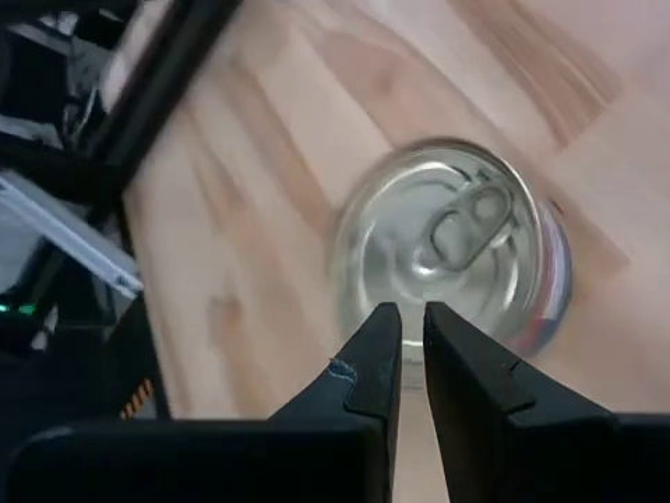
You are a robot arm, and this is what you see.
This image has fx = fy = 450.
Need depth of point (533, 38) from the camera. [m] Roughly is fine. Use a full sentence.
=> The estimated depth of point (533, 38) from the camera is 0.18 m.
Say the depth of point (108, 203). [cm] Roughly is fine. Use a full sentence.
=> The depth of point (108, 203) is 44 cm.
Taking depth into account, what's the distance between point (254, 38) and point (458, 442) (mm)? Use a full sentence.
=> A straight line from point (254, 38) to point (458, 442) would be 334 mm long.
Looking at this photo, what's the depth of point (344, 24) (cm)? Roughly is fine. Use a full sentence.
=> Looking through the camera, point (344, 24) is about 27 cm away.
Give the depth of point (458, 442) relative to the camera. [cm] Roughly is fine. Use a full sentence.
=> The range from the camera to point (458, 442) is 8 cm.
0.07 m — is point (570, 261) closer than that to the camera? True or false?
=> false
